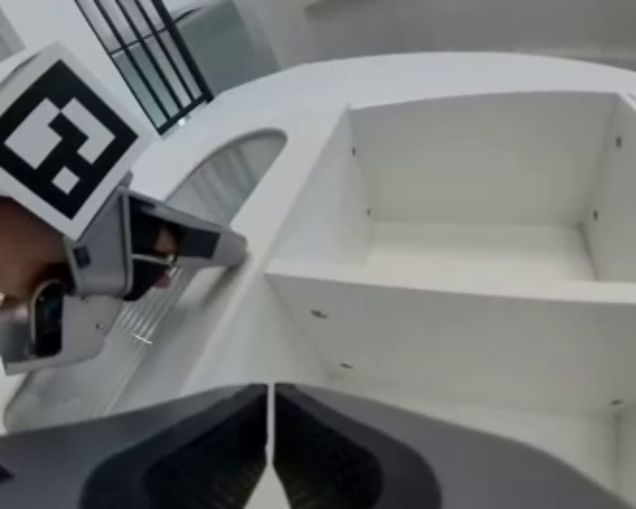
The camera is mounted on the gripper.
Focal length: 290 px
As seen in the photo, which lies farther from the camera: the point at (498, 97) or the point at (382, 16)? It's the point at (382, 16).
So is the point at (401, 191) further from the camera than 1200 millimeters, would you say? No
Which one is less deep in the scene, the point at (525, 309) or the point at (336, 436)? Pretty sure it's the point at (336, 436).
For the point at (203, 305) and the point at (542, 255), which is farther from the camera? I think the point at (542, 255).
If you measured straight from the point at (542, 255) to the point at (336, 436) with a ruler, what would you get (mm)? Close to 504 millimeters.
